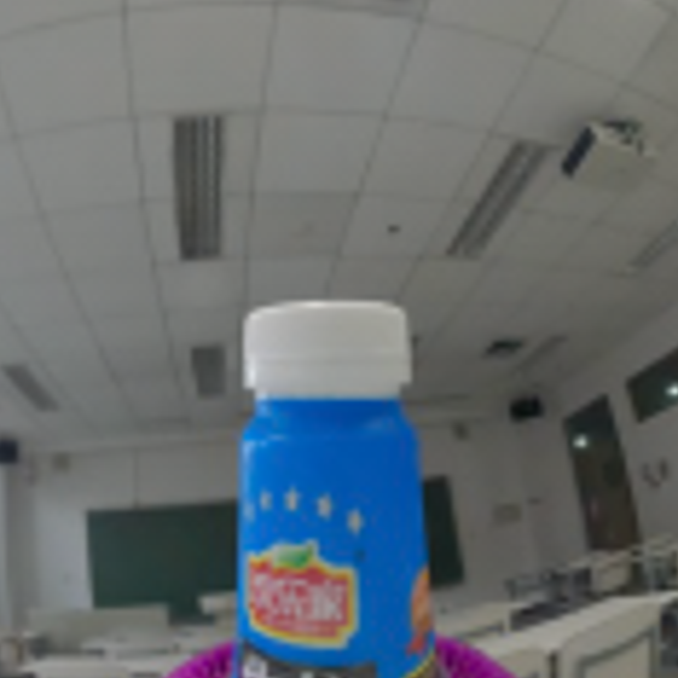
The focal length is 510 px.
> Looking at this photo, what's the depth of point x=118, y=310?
Approx. 345.0 centimetres
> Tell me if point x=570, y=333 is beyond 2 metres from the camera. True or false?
True
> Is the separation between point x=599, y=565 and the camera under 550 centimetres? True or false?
True
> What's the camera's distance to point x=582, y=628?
Approx. 118.7 centimetres
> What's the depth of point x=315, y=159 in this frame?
Approx. 258.7 centimetres
